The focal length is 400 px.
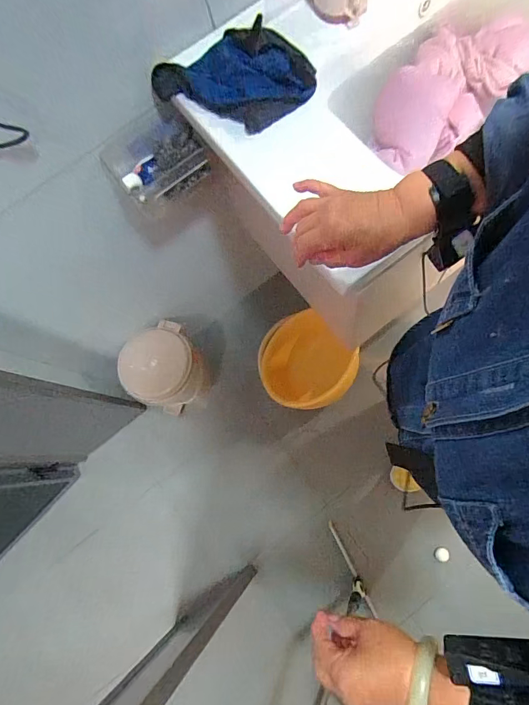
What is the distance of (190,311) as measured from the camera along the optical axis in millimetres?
1414

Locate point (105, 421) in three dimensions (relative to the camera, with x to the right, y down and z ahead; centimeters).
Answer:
(-48.2, 22.2, 130.9)

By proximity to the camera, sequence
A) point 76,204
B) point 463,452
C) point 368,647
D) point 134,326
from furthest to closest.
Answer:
point 134,326
point 76,204
point 368,647
point 463,452

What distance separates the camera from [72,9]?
622mm

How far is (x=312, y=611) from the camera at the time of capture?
1108mm

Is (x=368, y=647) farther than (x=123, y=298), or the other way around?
(x=123, y=298)

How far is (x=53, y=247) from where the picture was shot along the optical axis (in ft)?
2.975

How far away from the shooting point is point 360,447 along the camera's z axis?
4.130ft

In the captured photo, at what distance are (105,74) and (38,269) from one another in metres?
0.422

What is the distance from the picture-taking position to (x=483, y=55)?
26.18 inches

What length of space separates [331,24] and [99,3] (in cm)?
35.0

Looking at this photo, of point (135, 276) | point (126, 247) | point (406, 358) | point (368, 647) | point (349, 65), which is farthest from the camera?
point (135, 276)

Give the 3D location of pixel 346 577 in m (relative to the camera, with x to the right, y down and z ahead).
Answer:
(0.256, 0.686, 1.150)

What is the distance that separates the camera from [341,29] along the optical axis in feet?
2.204

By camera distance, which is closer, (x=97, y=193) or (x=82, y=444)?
(x=97, y=193)

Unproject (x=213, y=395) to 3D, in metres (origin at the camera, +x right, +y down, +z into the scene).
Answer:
(-0.169, 0.158, 1.452)

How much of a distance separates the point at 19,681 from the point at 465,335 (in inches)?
76.52

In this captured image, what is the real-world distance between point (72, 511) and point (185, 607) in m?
0.509

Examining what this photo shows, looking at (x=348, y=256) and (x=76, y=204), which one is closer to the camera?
(x=348, y=256)

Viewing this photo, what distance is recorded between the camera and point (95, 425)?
4.247 feet

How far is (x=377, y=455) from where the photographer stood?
122.7 cm

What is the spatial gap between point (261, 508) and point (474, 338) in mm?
1203

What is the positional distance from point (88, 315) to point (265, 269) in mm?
598
